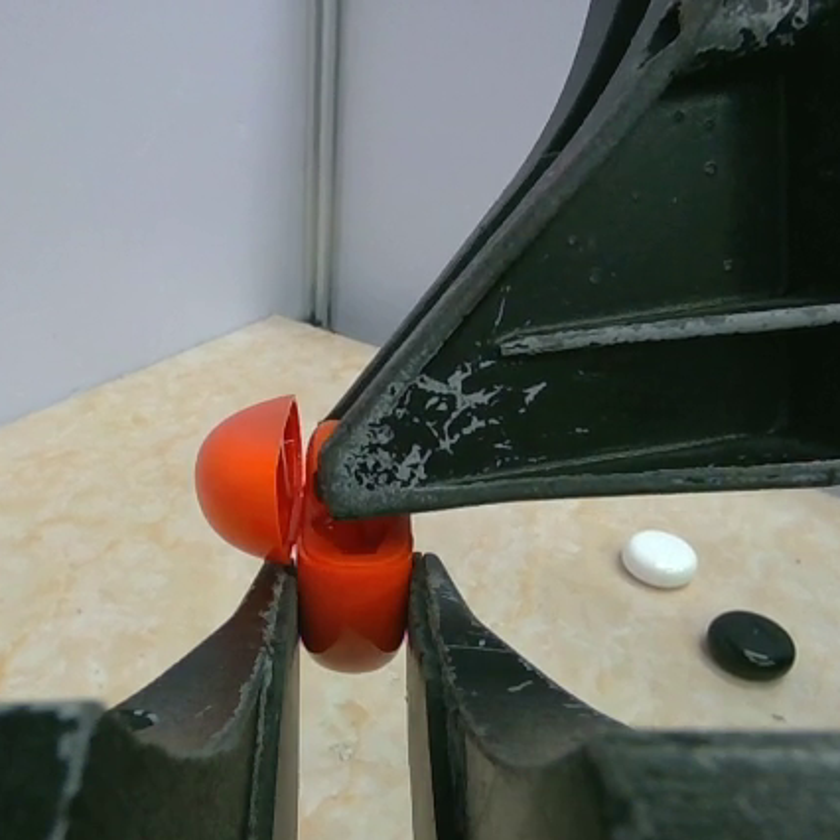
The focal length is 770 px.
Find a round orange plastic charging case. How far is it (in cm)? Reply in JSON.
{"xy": [247, 474], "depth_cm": 12.5}
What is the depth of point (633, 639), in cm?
47.7
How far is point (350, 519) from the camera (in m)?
0.125
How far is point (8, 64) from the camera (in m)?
0.569
